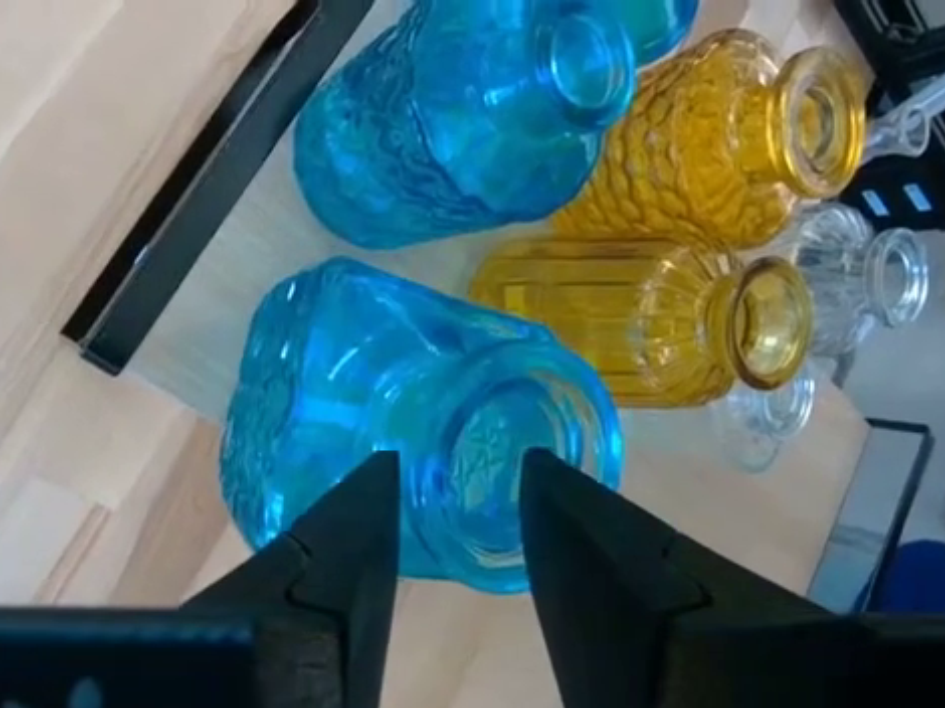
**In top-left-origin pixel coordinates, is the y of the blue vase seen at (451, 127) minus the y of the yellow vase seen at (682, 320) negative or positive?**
negative

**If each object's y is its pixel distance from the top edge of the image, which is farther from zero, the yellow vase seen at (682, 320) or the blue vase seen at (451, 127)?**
the yellow vase

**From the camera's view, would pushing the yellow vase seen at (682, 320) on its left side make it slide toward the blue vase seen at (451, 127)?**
no

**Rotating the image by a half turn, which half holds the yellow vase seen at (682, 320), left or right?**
left

